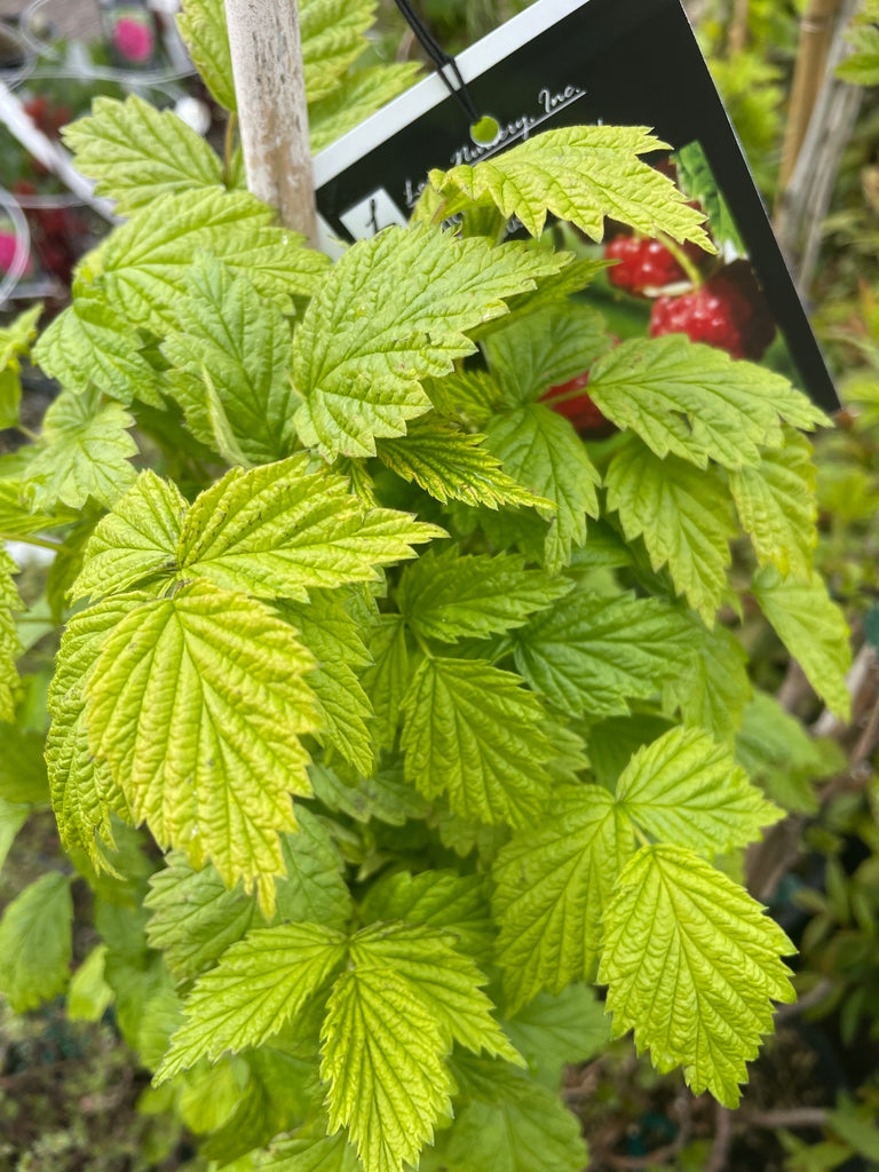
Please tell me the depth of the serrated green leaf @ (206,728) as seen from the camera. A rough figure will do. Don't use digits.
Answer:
twenty-five centimetres
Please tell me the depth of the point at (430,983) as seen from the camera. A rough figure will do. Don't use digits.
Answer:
thirty centimetres
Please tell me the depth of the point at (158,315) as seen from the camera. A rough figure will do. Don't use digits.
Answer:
thirty-two centimetres
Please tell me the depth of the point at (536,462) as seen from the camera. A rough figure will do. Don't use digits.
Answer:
thirty-two centimetres
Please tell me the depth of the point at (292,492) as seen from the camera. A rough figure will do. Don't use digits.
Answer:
twenty-seven centimetres
